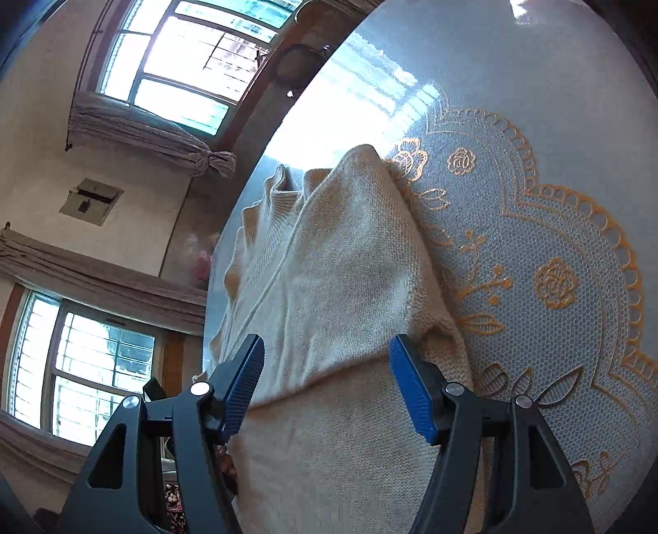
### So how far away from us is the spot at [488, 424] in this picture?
around 6.0 cm

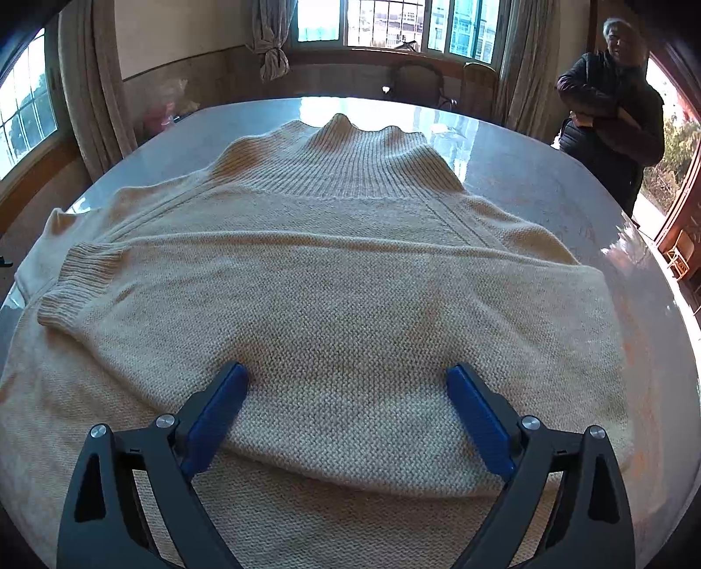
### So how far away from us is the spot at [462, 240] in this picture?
around 17.0 cm

